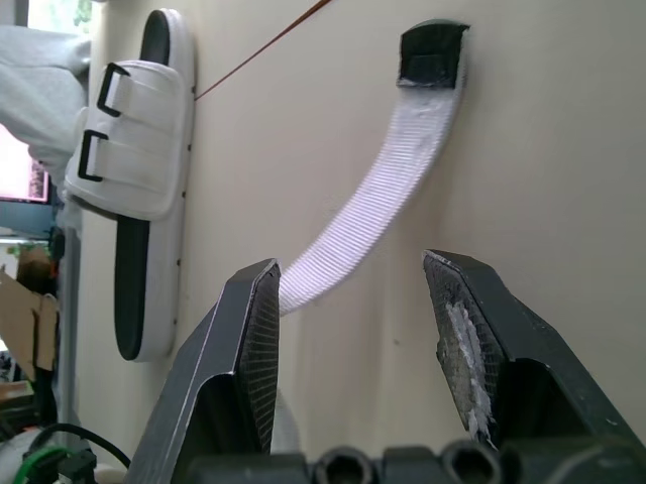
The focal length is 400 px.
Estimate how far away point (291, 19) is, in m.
0.177
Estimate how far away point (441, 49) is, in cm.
10.5
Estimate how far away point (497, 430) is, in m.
0.067
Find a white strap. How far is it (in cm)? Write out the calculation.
Location: (425, 111)
Edge pixels: (305, 303), (439, 90)
Size in pixels = sqrt((439 - 305)^2 + (303 - 90)^2) = 252 px
True size ≈ 7.5 cm
Depth = focal length * true size / size in pixels = 400 * 7.5 / 252 = 11.9 cm
